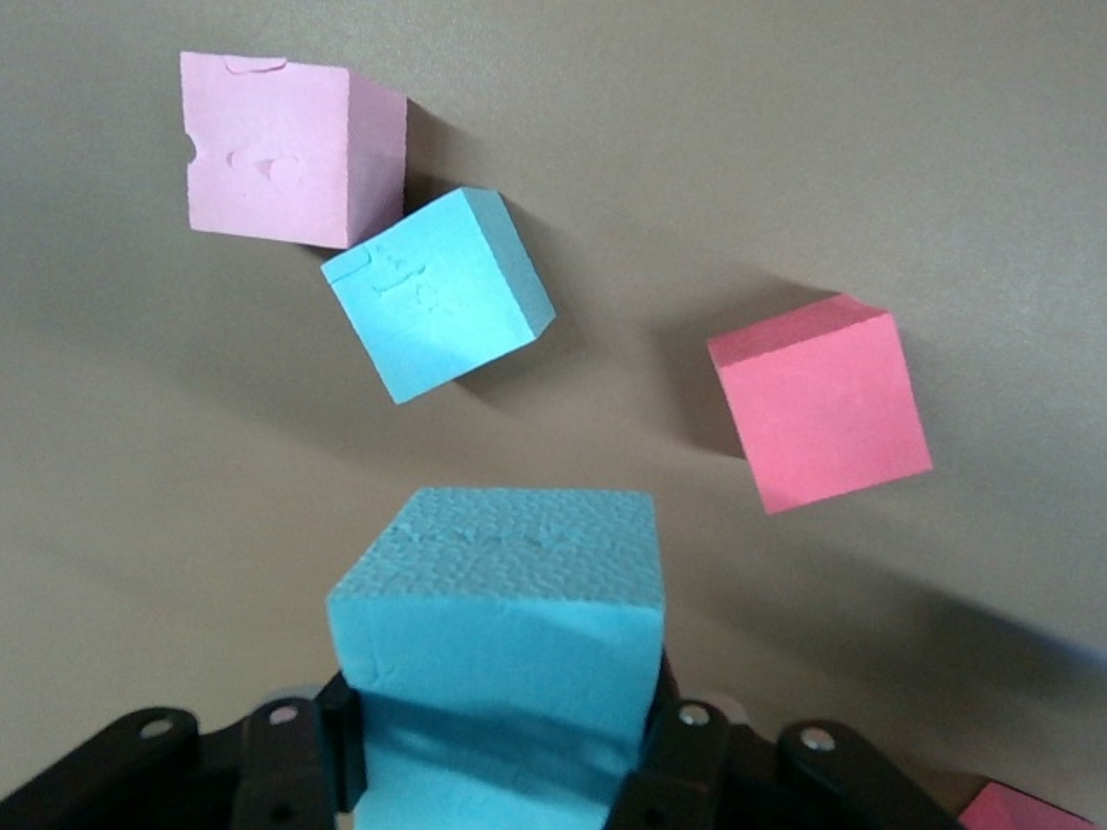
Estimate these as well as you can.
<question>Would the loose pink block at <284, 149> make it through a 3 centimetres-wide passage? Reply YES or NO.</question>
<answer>NO.</answer>
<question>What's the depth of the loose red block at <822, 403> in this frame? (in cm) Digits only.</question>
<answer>23.2</answer>
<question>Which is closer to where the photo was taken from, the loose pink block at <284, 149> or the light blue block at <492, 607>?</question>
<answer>light blue block</answer>
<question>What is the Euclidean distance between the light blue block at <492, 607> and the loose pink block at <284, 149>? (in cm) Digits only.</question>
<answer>19.4</answer>
